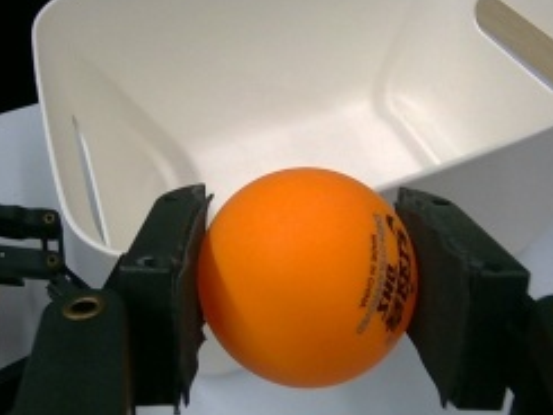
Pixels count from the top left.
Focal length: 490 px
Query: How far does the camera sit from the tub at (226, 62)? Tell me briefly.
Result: Close to 32.2 cm.
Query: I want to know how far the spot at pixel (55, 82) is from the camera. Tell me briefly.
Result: Close to 23.0 cm.
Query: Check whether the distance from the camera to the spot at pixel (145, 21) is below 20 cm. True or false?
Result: False.
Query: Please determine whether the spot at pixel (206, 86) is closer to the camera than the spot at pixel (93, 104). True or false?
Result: False.
